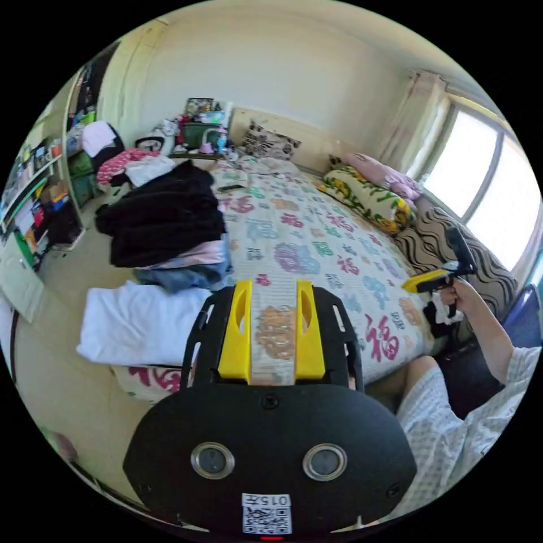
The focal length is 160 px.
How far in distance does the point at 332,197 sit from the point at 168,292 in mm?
1268

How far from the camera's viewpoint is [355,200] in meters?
1.064

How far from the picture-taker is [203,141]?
1005mm

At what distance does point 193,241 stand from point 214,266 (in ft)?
0.196

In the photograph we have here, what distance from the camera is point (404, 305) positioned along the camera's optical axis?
1.733 feet

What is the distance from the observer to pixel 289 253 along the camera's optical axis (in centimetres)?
51.7

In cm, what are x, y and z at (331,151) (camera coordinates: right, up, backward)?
(62.0, 136.8, -134.5)

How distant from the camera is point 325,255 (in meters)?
0.563

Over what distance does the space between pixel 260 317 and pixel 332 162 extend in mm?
1793

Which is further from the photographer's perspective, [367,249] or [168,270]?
[367,249]

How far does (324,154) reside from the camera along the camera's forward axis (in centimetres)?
136.4

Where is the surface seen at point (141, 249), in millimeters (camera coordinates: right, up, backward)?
(-236, 49, -220)

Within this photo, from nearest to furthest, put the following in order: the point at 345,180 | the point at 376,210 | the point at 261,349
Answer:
the point at 261,349
the point at 376,210
the point at 345,180

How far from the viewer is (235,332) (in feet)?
0.254

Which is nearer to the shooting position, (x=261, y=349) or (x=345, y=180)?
(x=261, y=349)

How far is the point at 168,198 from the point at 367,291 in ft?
2.015

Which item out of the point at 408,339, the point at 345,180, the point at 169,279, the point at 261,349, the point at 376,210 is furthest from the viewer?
the point at 345,180

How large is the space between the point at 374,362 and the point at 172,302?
0.498 metres

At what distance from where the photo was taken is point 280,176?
3.563 feet

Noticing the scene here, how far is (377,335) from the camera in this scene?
398 mm

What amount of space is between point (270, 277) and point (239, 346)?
1.202 feet

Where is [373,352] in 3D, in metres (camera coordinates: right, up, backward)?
(0.276, -0.207, -0.362)

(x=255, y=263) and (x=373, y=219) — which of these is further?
(x=373, y=219)
